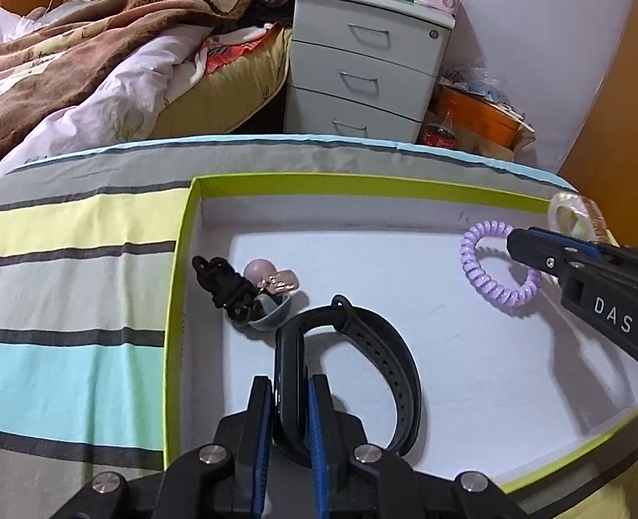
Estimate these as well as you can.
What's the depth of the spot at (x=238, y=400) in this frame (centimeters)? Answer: 12.2cm
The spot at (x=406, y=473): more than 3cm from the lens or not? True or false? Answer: true
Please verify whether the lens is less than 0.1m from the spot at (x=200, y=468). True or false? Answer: true
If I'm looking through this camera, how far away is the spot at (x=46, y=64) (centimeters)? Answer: 55.0cm
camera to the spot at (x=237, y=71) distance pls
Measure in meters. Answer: 0.713m
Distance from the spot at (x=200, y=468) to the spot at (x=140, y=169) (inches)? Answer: 8.0in
